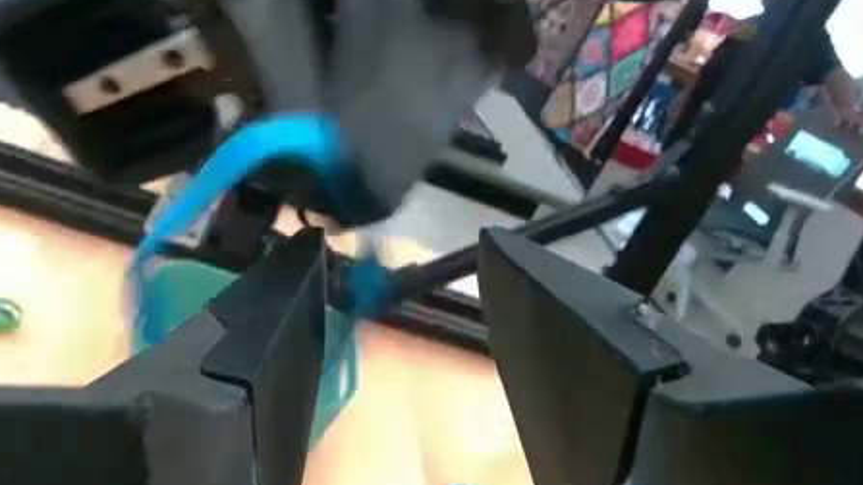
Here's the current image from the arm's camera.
Along the approach direction, how far must the gripper still advance to reach the teal-green basket @ (188, 283) (meters)? No need to be exact.
Approx. 0.31 m.
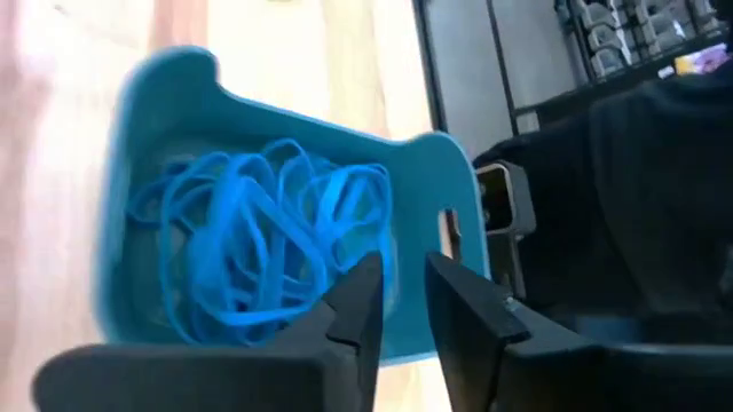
Along the approach direction, how far must the gripper still advance to reach the teal basket @ (184, 119) (meters)? No need to be exact.
Approx. 0.05 m.
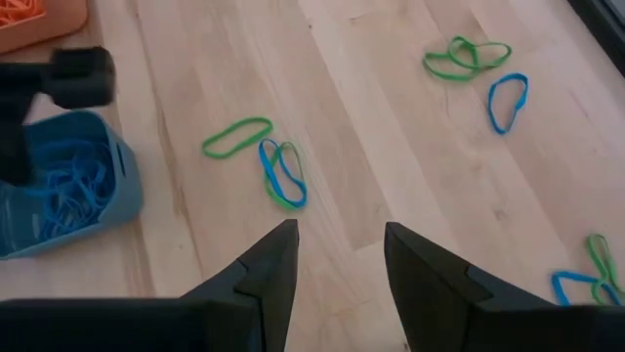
Along the approach direction, how far must the gripper still advance to reach the blue basket @ (79, 125) (meters)? No need to be exact.
Approx. 0.19 m.
